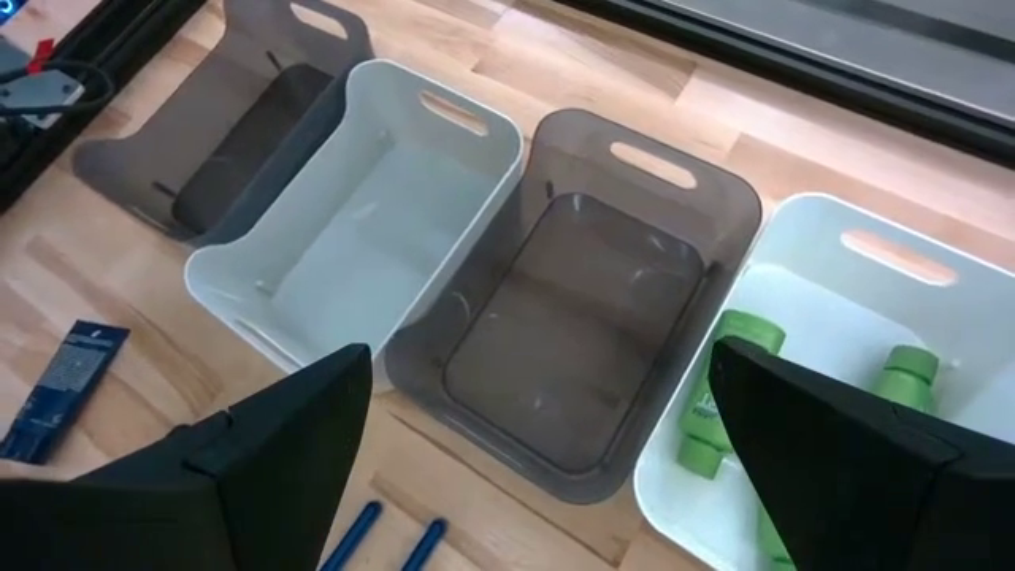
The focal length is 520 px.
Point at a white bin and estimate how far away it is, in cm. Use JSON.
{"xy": [354, 248], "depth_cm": 38.7}
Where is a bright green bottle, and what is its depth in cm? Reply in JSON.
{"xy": [706, 444], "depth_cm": 29.0}
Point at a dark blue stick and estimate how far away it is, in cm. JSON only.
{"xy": [368, 516], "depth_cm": 31.8}
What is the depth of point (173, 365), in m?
0.38
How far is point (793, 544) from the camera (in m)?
0.08
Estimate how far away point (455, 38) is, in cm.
45.1
